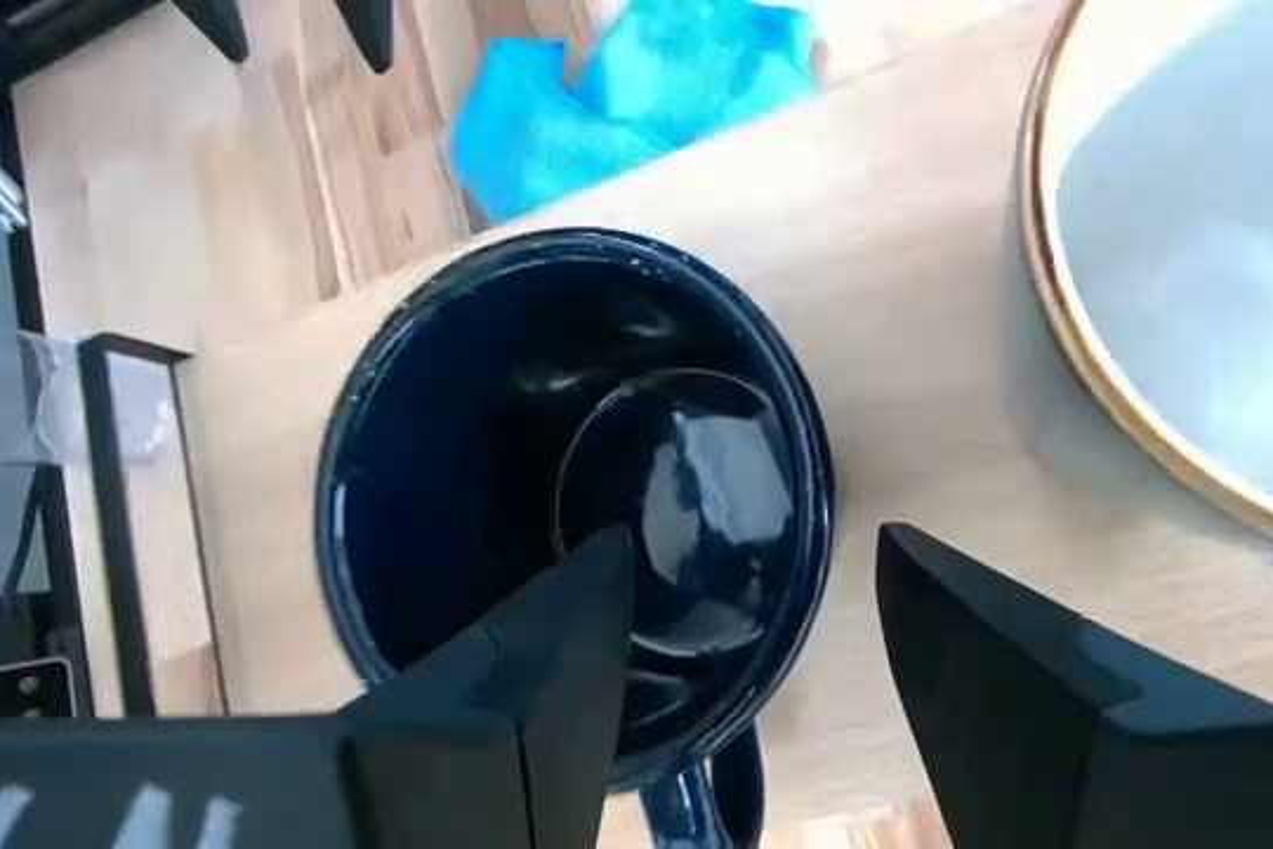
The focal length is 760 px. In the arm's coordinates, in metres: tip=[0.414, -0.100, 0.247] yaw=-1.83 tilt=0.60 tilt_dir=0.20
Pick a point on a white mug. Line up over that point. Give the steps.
White mug: at (1243, 284)
Spot straight below the gripper: (784, 555)
Offset right in the image ~ 0.104 m
Offset up in the image ~ 0.069 m
Image right, in the arm's axes = (cos(yaw), sin(yaw)) = (cos(-1.83), sin(-1.83)) = (-0.256, -0.967)
Image up, in the arm's axes = (-sin(yaw), cos(yaw)) = (0.967, -0.256)
Move = offset right * image right + offset up * image up = 0.104 * (-0.256, -0.967) + 0.069 * (0.967, -0.256) = (0.040, -0.118) m
New position = tip + move = (0.414, -0.100) + (0.040, -0.118) = (0.454, -0.218) m
Distance to move = sqrt(0.040**2 + (-0.118)**2) = 0.125 m
Lined up before moving (within 0.02 m)? 0.125 >= 0.02, so no
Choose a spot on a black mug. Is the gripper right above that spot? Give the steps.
Black mug: at (571, 475)
Spot straight below the gripper: (784, 555)
Offset right in the image ~ -0.065 m
Offset up in the image ~ 0.020 m
Image right, in the arm's axes = (cos(yaw), sin(yaw)) = (cos(-1.83), sin(-1.83)) = (-0.256, -0.967)
Image up, in the arm's axes = (-sin(yaw), cos(yaw)) = (0.967, -0.256)
Move = offset right * image right + offset up * image up = -0.065 * (-0.256, -0.967) + 0.020 * (0.967, -0.256) = (0.036, 0.058) m
New position = tip + move = (0.414, -0.100) + (0.036, 0.058) = (0.450, -0.042) m
Distance to move = sqrt(0.036**2 + 0.058**2) = 0.068 m
Lined up (within 0.02 m)? 0.068 >= 0.02, so no
